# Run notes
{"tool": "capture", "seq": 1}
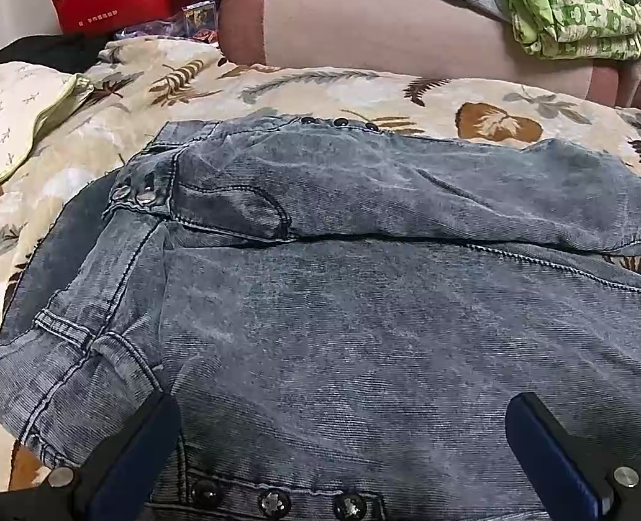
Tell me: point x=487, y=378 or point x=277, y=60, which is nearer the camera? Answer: point x=487, y=378
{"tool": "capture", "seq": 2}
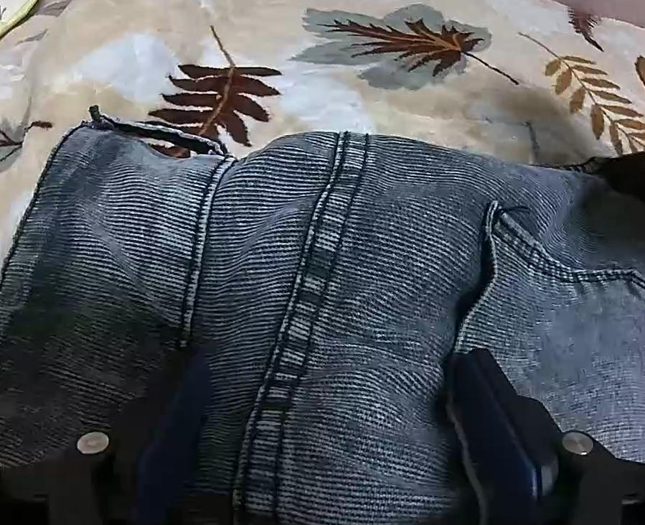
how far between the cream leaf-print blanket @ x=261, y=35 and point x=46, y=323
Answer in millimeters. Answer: 221 mm
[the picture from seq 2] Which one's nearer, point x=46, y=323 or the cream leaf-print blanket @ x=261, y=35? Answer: point x=46, y=323
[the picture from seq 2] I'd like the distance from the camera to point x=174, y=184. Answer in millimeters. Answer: 126 mm
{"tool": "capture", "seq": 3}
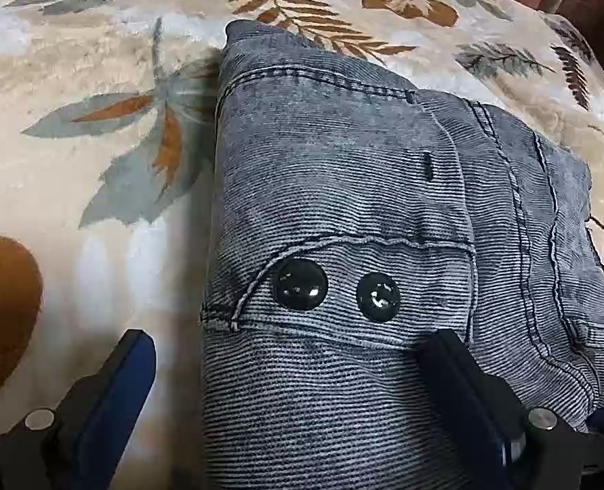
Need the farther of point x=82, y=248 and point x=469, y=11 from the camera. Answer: point x=469, y=11
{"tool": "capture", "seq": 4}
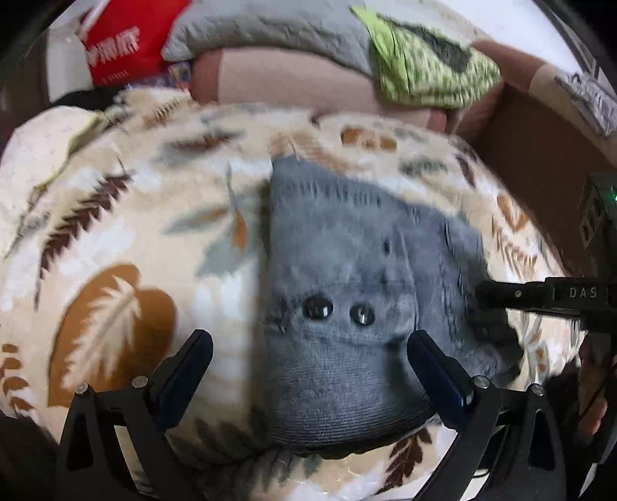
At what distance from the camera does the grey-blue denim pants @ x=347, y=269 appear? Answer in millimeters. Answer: 130 mm
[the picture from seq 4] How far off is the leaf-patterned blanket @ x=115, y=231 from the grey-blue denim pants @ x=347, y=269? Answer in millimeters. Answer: 226 mm
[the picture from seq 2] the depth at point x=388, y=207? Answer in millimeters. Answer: 120 mm
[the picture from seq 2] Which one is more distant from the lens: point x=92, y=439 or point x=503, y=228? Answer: point x=503, y=228
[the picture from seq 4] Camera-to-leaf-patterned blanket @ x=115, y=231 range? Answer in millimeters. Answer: 181 mm
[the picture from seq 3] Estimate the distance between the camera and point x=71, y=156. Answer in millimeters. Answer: 170 mm
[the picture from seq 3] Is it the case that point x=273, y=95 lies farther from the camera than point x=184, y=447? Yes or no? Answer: yes
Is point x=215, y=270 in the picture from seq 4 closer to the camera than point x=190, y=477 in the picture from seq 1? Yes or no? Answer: no
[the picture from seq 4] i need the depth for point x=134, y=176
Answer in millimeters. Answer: 235 mm
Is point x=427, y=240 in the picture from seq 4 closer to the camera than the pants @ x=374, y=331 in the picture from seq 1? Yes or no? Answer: yes
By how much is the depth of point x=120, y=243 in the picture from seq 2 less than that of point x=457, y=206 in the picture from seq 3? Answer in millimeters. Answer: 21 mm
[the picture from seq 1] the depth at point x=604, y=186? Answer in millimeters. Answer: 269 mm
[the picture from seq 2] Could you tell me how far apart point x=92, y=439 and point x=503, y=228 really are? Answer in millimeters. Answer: 125 mm
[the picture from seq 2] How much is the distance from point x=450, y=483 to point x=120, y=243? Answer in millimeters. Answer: 106 mm
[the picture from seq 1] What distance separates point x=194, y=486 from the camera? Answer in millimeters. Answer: 141 mm
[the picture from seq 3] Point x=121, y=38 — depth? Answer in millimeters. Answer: 221 mm
